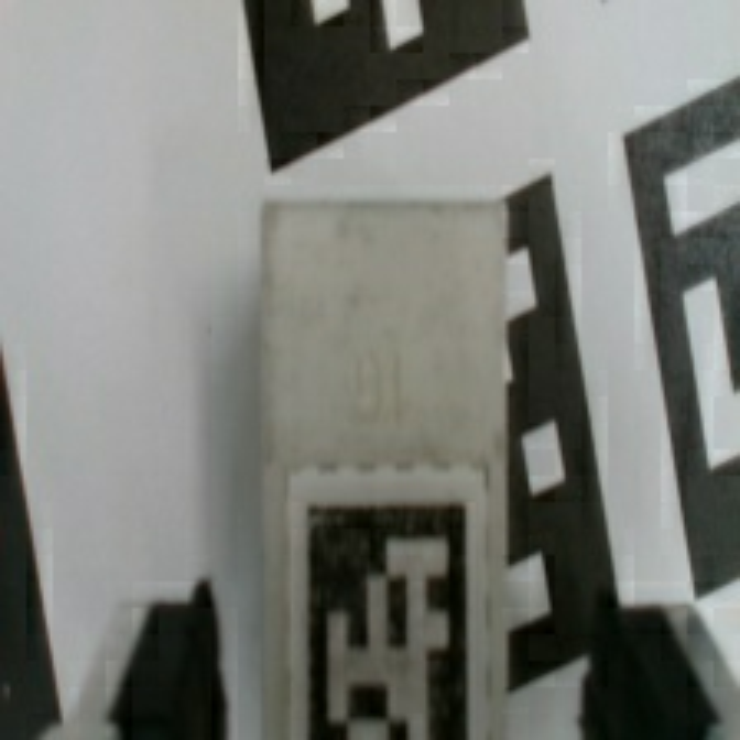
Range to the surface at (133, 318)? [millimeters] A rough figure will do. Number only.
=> 94
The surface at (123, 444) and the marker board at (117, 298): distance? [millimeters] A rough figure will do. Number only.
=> 15
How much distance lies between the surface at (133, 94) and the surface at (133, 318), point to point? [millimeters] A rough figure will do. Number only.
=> 23
